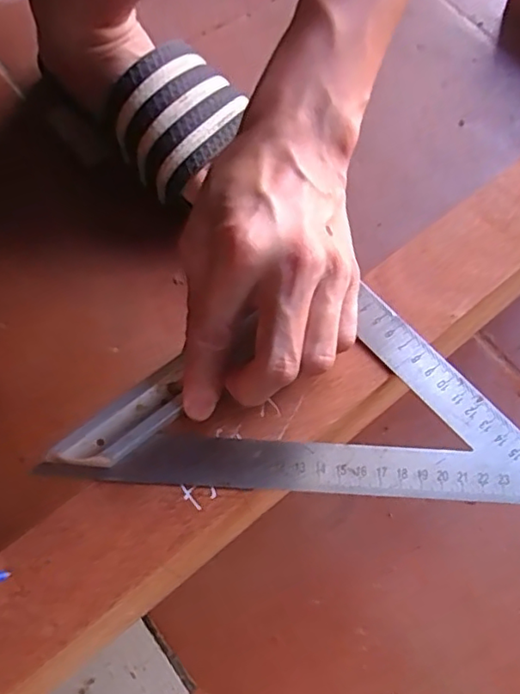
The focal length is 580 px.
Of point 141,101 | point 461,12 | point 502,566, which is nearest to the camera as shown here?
point 502,566

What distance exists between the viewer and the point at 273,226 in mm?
260

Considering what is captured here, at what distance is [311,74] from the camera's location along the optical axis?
0.30 m

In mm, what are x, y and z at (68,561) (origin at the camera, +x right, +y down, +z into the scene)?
(-87, 100, 266)

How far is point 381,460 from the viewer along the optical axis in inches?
10.81

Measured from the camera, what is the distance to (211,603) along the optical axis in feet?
1.14

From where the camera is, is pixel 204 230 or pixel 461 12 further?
pixel 461 12

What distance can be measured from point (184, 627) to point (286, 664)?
0.07 m

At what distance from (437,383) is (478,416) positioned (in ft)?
0.09

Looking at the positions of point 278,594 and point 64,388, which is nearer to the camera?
point 278,594

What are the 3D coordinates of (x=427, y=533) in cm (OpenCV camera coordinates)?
(11.0, 12.3, 35.8)

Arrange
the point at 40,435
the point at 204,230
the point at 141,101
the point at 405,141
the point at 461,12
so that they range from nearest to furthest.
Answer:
the point at 204,230 < the point at 40,435 < the point at 141,101 < the point at 405,141 < the point at 461,12

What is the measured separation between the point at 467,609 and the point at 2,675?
0.26 meters

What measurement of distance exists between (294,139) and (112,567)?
0.713ft

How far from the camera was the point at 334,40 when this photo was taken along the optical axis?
0.980 ft

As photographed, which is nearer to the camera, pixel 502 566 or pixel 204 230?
pixel 204 230

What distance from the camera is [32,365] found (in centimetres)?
43.8

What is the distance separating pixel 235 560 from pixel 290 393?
0.421ft

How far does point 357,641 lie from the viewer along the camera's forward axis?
0.33 metres

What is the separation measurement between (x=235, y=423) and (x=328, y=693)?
176 millimetres

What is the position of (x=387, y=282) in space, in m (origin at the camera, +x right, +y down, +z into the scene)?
(0.071, -0.034, 0.324)

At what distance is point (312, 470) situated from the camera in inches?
10.86

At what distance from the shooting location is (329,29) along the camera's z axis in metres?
0.30
